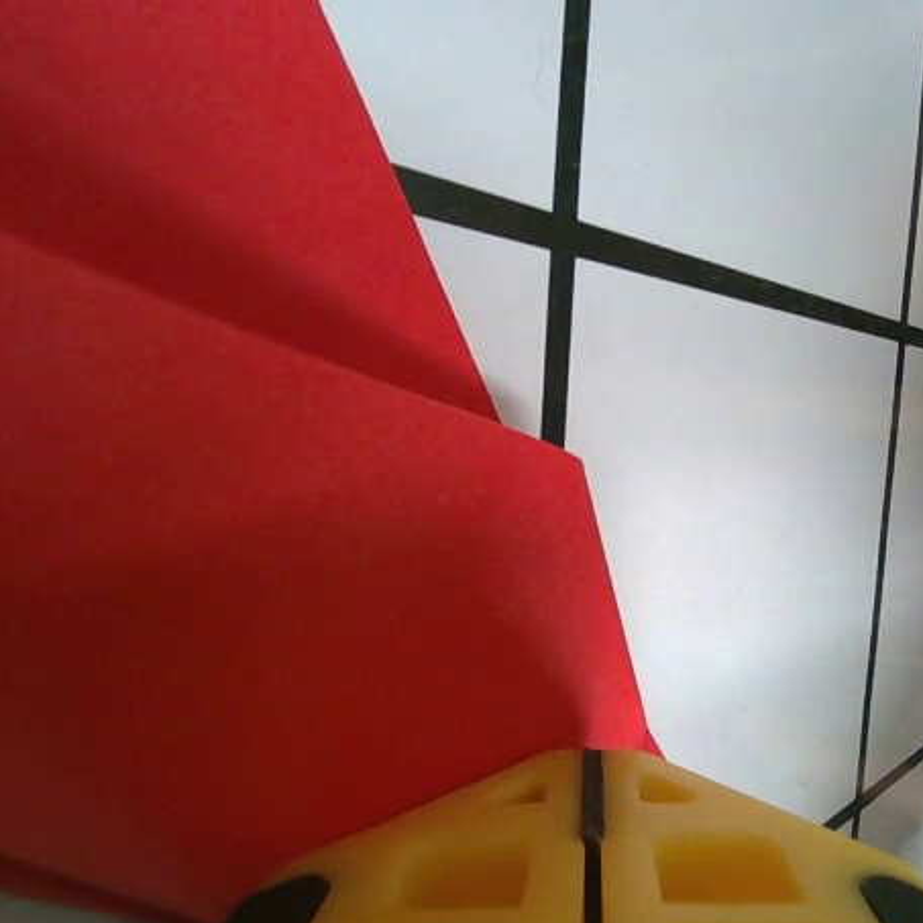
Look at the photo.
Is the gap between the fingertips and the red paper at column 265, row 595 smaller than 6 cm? Yes
